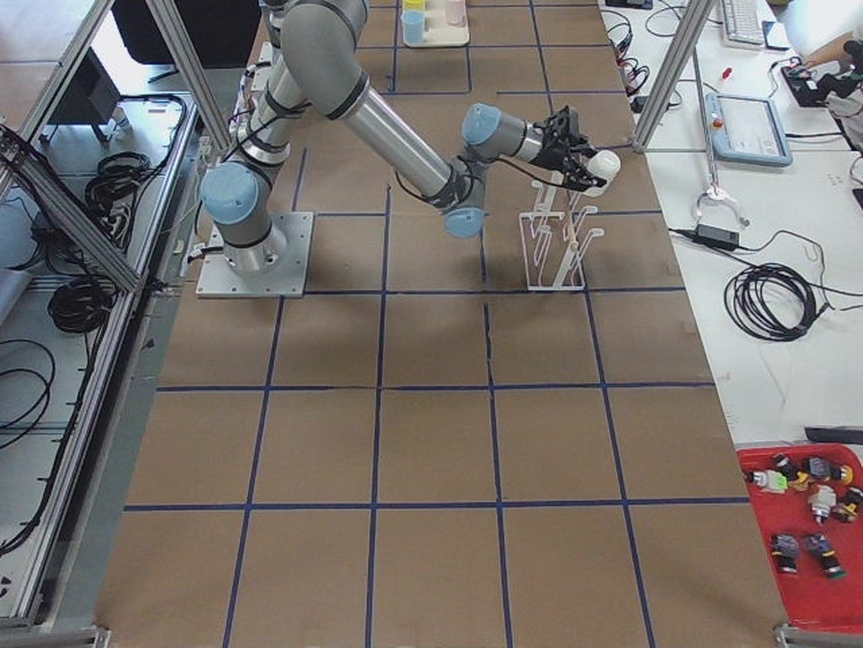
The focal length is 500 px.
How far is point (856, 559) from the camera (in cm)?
95.1
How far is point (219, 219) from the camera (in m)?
1.046
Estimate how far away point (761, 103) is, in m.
1.573
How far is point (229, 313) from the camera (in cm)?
115.4
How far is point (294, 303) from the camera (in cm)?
117.3
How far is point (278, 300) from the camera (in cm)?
117.5
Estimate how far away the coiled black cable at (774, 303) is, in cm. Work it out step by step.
Physical span ≈ 22.6 cm
Opposite edges: (726, 303), (823, 303)
Span in the image = 823 − 726 = 97 px
Depth = focal length × physical span ÷ span in the image = 500 × 22.6 ÷ 97 = 116.5 cm
